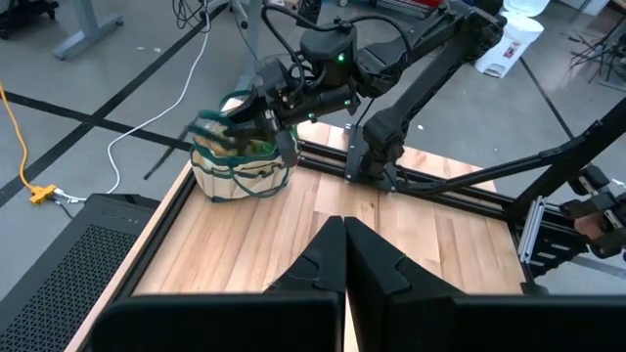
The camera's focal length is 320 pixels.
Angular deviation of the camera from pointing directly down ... 44 degrees
